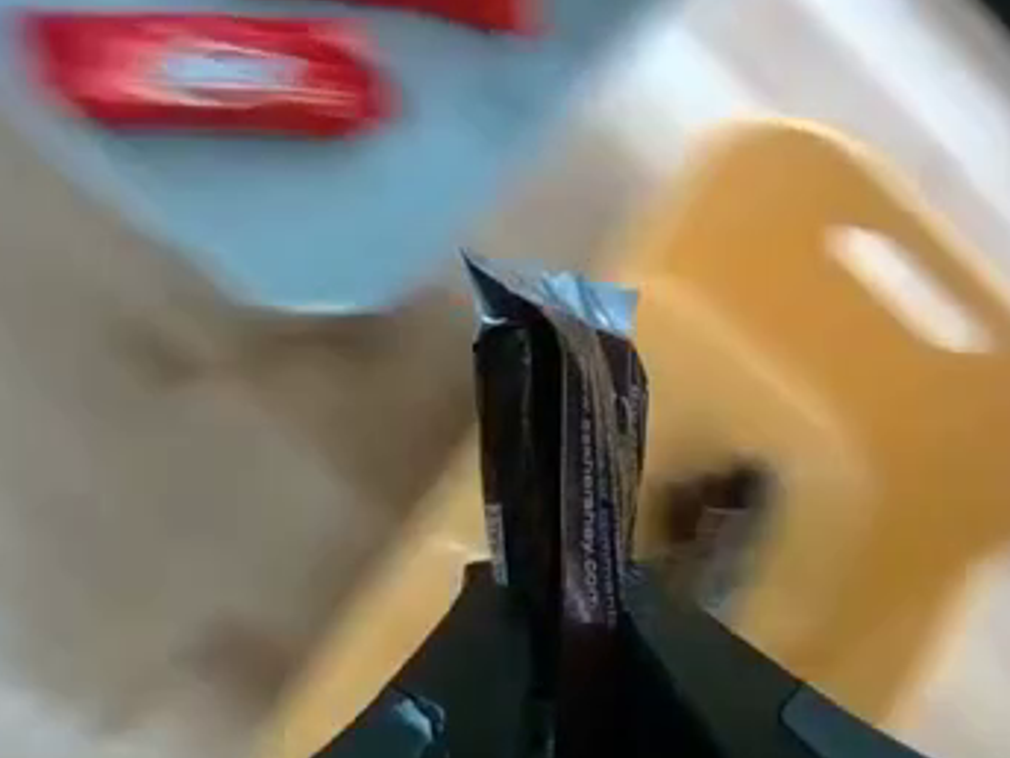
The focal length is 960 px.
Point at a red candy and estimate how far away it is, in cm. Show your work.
Position in the image: (154, 71)
Endpoints: (40, 65), (383, 81)
Size in pixels = √((383 − 40)² + (81 − 65)²) = 343 px
Real size ≈ 8.4 cm
Depth = focal length × real size ÷ size in pixels = 960 × 8.4 ÷ 343 = 23.5 cm
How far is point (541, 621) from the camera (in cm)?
9.0
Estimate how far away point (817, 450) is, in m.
0.30
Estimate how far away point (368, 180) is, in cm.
26.4
